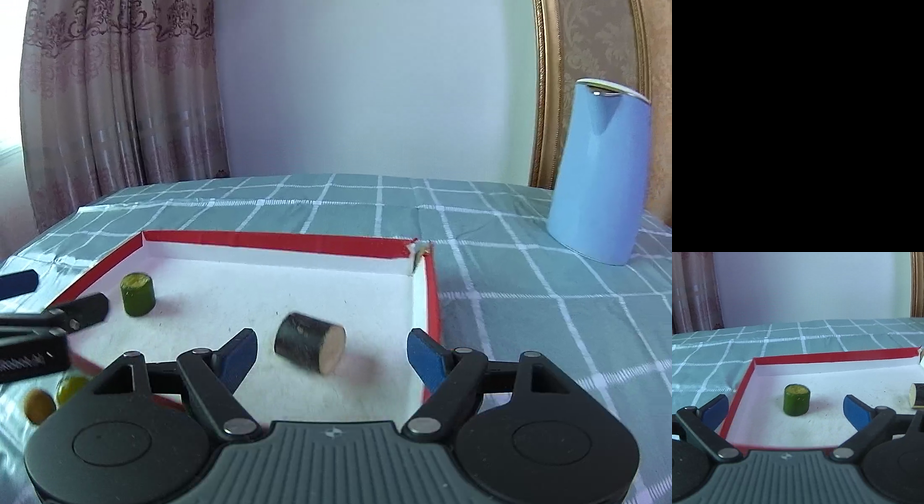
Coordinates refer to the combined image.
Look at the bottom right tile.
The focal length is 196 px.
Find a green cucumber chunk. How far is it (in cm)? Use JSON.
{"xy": [796, 400], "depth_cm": 22.3}
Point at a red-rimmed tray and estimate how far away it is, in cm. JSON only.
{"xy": [818, 357], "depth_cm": 32.1}
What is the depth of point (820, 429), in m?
0.20
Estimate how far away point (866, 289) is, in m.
1.00
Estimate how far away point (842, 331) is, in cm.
51.6
